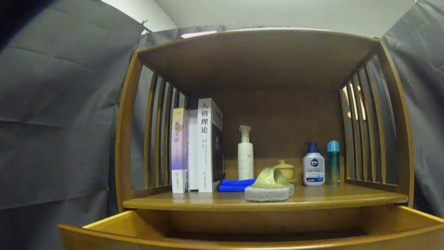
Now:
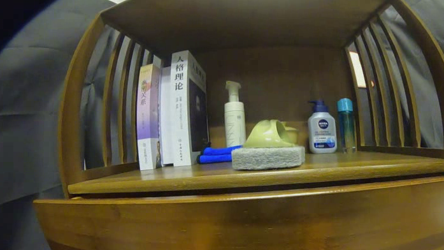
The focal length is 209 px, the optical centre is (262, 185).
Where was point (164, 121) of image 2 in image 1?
[192, 156]
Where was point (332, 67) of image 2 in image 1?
[327, 108]
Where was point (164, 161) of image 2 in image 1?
[190, 187]
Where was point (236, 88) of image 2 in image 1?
[247, 131]
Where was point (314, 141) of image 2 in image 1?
[306, 176]
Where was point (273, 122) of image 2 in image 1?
[272, 170]
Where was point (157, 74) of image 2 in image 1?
[186, 117]
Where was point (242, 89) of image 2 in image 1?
[252, 131]
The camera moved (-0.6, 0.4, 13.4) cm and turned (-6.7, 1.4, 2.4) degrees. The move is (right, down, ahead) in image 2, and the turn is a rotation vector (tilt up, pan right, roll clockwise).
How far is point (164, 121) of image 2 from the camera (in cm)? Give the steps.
Match in image 1: (192, 156)
Lens distortion: too large to triangulate
Depth by eye ≈ 35.4 cm
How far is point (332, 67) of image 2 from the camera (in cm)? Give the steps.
Match in image 1: (327, 108)
Lens distortion: too large to triangulate
Depth by eye ≈ 47.5 cm
